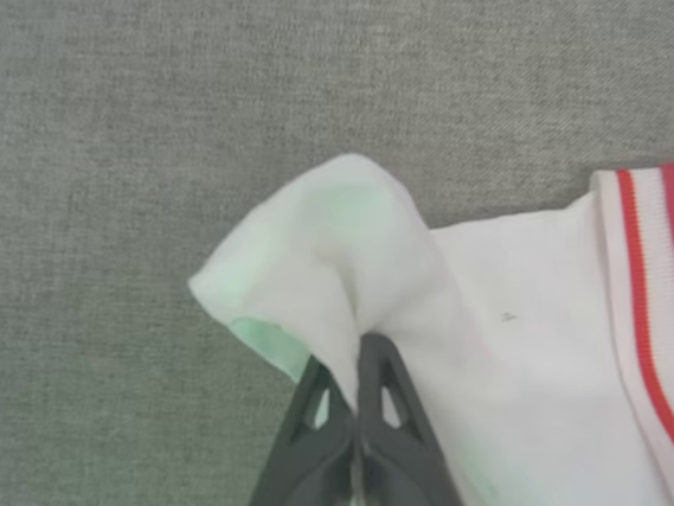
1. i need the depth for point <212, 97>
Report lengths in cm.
Around 15.1 centimeters
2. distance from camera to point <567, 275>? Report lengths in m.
Around 0.139 meters
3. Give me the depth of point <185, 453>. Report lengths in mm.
Around 139 millimeters
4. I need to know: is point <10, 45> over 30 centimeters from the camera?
No
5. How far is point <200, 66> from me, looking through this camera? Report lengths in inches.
Around 6.0 inches
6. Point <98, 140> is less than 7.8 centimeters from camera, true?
No
